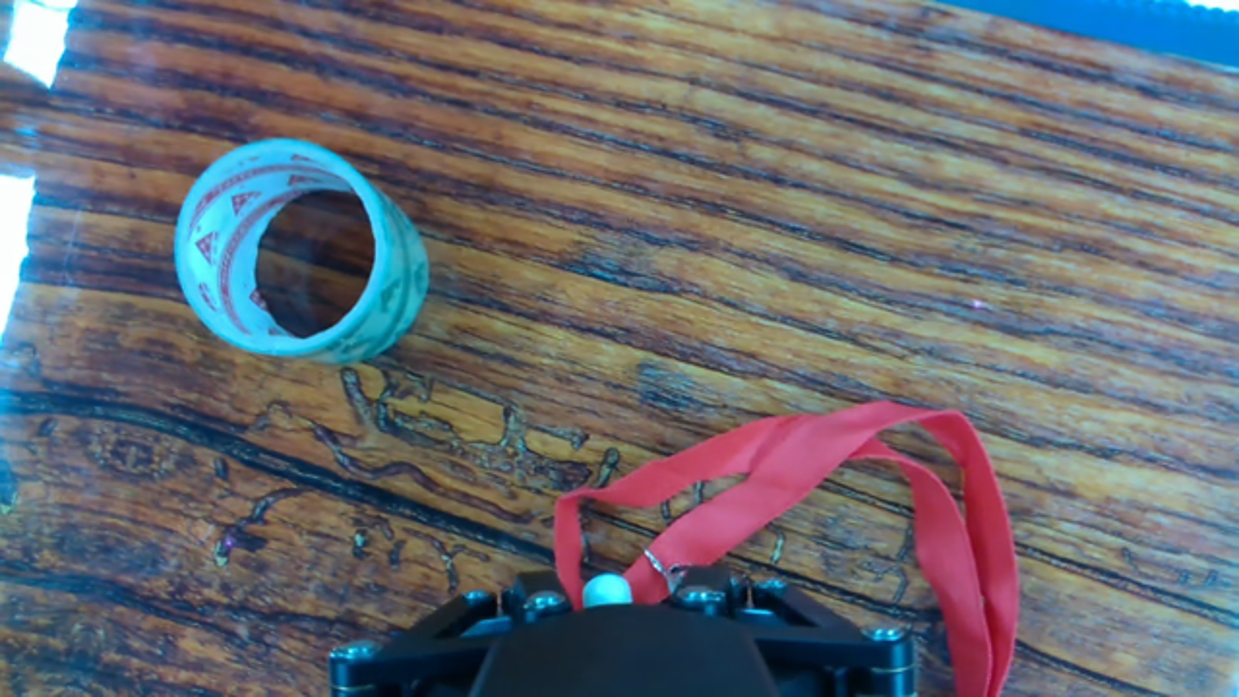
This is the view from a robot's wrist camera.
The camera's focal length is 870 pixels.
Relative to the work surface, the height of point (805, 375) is 0.000 m.
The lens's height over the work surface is 0.406 m.
